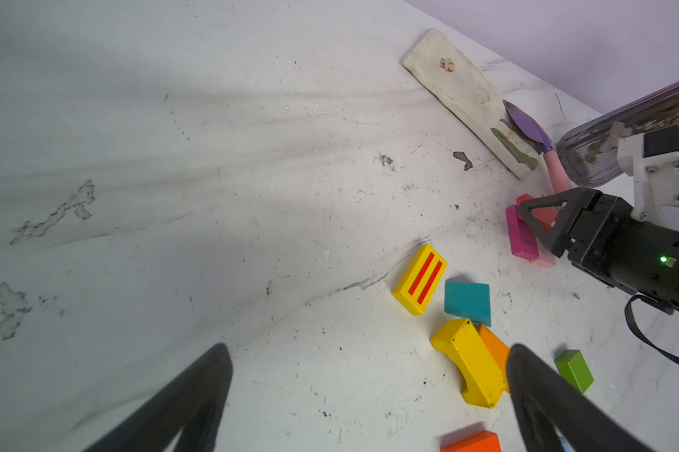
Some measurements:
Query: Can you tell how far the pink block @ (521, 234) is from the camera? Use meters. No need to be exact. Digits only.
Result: 0.34
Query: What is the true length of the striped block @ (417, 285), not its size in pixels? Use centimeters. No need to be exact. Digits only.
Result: 6
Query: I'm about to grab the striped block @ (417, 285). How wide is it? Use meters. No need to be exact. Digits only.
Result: 0.03
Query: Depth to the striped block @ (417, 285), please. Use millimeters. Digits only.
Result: 244
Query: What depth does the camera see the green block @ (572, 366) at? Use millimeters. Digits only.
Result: 288
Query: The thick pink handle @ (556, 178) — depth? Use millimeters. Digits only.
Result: 413
